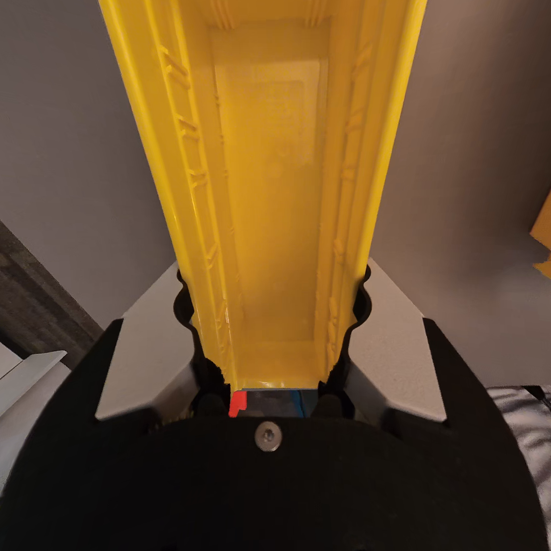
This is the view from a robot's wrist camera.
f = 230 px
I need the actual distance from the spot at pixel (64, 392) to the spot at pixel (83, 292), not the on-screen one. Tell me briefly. Around 38.2 centimeters, point to point.
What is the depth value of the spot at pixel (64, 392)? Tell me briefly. Maybe 6.3 centimeters.
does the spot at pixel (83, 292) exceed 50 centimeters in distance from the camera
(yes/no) no
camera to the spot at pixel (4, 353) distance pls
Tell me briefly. Roughly 182.6 centimeters from the viewpoint.
